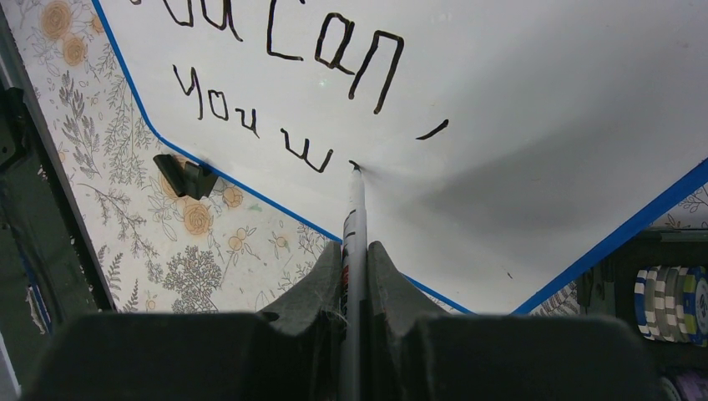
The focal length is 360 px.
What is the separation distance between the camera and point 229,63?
189 mm

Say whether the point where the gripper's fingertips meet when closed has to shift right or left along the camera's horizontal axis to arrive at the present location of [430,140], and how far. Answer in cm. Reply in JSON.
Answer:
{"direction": "right", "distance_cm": 3.2}

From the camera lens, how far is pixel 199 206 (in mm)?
310

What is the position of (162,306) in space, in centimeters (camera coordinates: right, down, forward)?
(-17.3, 9.0, 31.8)

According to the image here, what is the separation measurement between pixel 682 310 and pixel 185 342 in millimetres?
228

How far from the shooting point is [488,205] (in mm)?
164

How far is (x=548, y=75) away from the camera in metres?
0.116

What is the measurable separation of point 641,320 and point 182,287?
0.325m

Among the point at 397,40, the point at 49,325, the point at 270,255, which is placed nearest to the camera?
the point at 397,40

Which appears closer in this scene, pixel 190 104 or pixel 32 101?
pixel 190 104

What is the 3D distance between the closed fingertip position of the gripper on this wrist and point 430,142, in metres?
0.056

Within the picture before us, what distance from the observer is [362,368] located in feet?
0.290

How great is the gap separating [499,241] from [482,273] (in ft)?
0.099

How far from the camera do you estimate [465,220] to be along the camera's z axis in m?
0.177

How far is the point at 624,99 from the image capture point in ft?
0.360

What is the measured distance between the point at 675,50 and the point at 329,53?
115 millimetres

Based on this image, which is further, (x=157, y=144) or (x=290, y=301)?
(x=157, y=144)

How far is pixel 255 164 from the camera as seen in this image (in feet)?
0.792

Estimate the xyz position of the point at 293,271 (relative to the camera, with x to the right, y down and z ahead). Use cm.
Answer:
(-5.1, 5.3, 28.8)

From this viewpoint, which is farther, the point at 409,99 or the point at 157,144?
the point at 157,144

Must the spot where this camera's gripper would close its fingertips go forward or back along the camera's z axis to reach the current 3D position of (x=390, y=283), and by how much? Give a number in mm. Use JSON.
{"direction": "back", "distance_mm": 53}

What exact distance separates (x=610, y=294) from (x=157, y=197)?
344mm

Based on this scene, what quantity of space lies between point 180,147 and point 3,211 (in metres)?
0.240

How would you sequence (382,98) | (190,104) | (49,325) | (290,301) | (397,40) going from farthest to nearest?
(49,325) > (190,104) > (382,98) > (397,40) > (290,301)

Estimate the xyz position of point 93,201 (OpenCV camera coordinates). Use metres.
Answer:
(-0.250, -0.003, 0.339)

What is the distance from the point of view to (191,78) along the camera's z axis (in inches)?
8.43

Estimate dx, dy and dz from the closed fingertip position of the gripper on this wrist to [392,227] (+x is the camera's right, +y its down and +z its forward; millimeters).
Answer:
(21, -5, 61)
